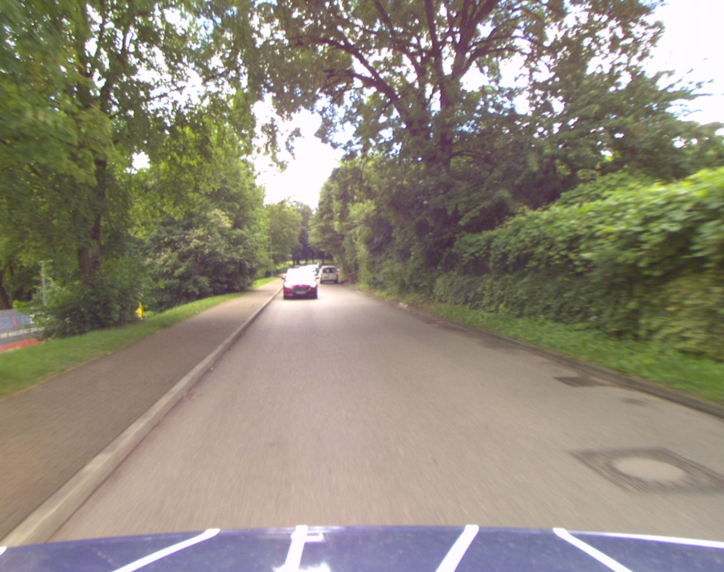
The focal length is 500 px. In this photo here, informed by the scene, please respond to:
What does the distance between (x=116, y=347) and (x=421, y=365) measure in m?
5.95

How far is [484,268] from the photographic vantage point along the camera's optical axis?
1479 cm

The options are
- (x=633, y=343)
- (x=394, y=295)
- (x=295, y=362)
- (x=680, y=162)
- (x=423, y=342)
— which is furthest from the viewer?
(x=394, y=295)

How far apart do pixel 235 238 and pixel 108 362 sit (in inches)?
770

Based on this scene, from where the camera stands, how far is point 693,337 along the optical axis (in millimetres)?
6639

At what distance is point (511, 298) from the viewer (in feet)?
39.6

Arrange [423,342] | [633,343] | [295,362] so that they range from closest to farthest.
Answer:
[633,343] < [295,362] < [423,342]

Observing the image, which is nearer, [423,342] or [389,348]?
[389,348]

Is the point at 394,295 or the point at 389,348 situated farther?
the point at 394,295

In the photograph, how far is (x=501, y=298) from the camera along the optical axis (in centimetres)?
1267

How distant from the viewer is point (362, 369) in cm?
849

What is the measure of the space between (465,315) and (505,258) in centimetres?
196

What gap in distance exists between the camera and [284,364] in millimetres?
9047

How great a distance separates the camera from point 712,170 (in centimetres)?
1299

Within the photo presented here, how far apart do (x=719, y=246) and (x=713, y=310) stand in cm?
82

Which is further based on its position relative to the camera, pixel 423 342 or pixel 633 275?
pixel 423 342

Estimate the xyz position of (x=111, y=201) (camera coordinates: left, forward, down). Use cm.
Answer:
(813, 1525, -271)

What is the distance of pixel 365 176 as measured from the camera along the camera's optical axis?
2549cm

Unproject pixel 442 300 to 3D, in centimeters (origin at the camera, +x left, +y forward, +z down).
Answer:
(-259, 1767, 50)

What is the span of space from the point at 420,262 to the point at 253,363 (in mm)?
11871

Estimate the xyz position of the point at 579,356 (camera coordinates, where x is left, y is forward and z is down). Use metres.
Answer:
(-3.26, 8.28, 1.08)

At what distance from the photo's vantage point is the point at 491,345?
425 inches

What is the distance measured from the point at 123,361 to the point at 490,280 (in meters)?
9.02
